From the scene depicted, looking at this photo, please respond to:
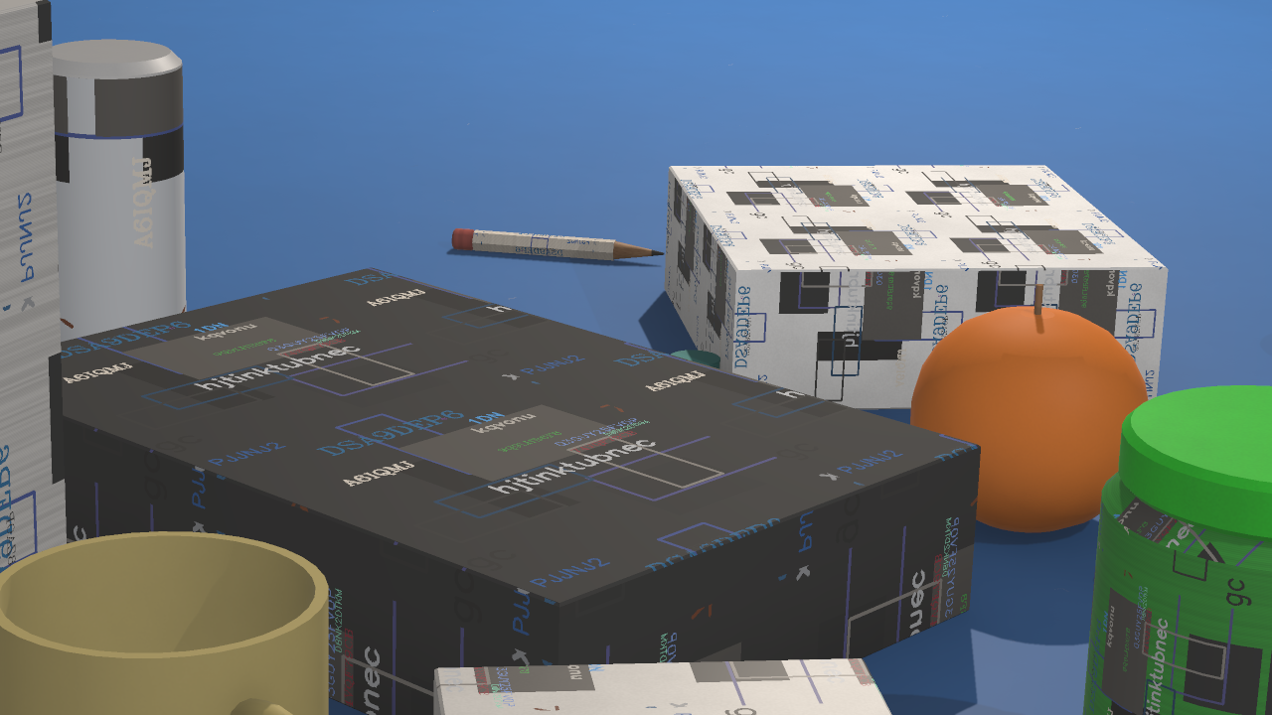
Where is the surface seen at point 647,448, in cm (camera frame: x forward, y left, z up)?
(87.4, -0.4, -2.8)

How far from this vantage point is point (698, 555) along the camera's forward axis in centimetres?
79.1

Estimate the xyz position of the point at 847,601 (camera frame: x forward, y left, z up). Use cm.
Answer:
(85.1, -6.3, -7.3)

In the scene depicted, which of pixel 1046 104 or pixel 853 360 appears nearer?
pixel 853 360

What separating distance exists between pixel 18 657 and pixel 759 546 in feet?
0.823

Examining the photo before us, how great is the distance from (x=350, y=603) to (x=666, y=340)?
15.34 inches

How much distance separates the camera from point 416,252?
1.299 m

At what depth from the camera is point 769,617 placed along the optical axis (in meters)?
0.823

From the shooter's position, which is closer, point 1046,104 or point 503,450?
point 503,450

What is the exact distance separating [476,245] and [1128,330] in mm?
331

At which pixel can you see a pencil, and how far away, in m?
[547, 245], 1.295 m

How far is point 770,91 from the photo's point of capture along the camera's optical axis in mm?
1666

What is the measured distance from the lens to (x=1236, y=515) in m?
0.672

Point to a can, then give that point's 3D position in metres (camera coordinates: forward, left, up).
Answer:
(118, 184), at (1.031, 0.187, 0.063)

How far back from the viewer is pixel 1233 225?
139.5 cm

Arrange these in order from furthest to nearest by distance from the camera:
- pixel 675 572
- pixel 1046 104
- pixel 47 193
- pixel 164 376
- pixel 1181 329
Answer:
pixel 1046 104
pixel 1181 329
pixel 164 376
pixel 675 572
pixel 47 193

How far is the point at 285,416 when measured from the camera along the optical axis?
0.892 metres

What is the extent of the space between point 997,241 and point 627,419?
278 millimetres

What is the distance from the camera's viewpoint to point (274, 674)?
63.4 cm
